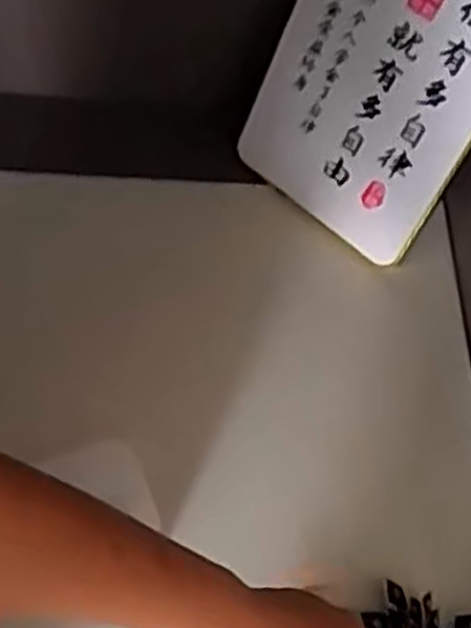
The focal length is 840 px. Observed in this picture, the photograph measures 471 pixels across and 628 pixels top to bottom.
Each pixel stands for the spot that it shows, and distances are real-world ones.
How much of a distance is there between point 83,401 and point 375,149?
1.336 ft

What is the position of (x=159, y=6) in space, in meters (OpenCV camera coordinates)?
(-0.072, -0.281, 0.813)

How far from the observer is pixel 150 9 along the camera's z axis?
0.818 metres

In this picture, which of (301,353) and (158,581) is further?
(301,353)

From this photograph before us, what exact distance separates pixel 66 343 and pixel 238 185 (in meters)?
0.247

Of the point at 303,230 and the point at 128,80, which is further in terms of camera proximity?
the point at 128,80

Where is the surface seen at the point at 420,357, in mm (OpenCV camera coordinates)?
(171, 42, 806)

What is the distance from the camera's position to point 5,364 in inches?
34.88

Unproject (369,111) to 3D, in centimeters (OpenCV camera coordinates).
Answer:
(10.8, -16.3, 72.8)

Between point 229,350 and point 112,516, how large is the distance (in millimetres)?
468

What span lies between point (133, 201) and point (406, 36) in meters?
0.281

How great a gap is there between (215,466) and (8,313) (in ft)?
0.881

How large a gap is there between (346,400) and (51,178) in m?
0.355

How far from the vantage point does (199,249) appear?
2.771ft

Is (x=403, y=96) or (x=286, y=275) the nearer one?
(x=403, y=96)

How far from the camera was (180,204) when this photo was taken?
0.827m

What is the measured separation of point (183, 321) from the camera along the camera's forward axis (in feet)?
2.906

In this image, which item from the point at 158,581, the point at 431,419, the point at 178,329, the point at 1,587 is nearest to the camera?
the point at 1,587

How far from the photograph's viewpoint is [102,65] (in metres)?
0.901

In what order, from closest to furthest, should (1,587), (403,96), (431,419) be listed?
(1,587) → (403,96) → (431,419)

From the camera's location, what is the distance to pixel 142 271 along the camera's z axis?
860mm

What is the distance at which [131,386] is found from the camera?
0.905 metres

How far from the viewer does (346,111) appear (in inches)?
29.17
